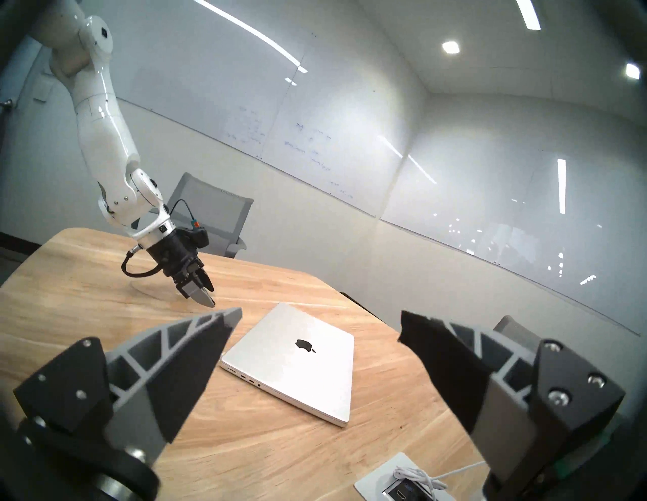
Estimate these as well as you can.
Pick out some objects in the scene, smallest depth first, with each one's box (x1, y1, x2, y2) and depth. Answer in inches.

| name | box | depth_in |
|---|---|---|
| silver laptop | [221, 303, 354, 427] | 17.8 |
| gray mesh office chair | [167, 172, 253, 258] | 59.0 |
| whiteboard | [84, 0, 427, 215] | 88.5 |

